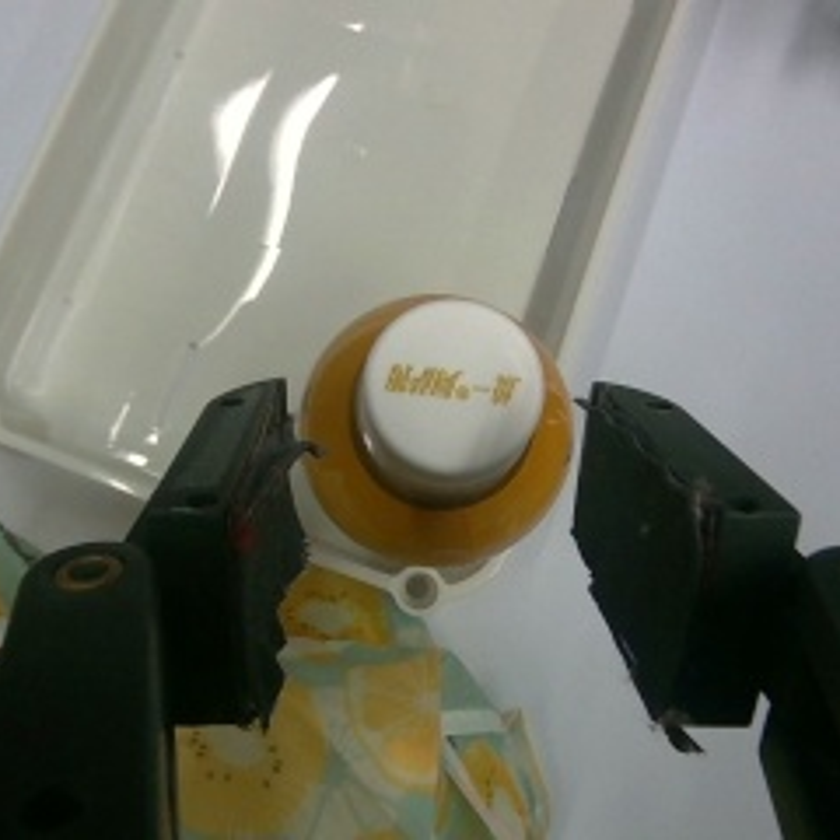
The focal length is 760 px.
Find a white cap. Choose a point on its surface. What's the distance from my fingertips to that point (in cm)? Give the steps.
Where the fingertips would meet: pixel (432, 471), depth ≈ 11.4 cm
White cap: pixel (453, 372), depth ≈ 9.9 cm
Ahead = object depth - fingertip depth = 9.9 - 11.4 = -1.5 cm
Right of the fingertips ≈ 0.2 cm
Down from the fingertips ≈ -1.4 cm
Total distance = √(ahead² + right² + down²) = √((-1.5)² + 0.2² + (-1.4)²) = 2.1 cm
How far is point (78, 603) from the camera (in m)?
0.066
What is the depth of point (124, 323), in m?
0.303
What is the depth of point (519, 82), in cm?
31.3
